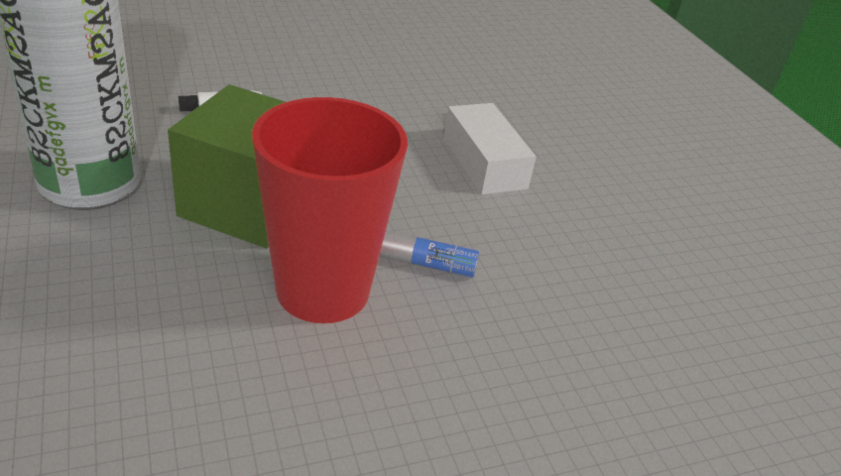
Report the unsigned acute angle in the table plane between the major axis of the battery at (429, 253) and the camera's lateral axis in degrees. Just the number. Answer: 12
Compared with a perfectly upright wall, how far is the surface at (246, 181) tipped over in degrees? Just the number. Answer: 0
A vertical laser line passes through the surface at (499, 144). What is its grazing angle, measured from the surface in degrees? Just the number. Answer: 90
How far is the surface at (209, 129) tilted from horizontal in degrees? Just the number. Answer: 0
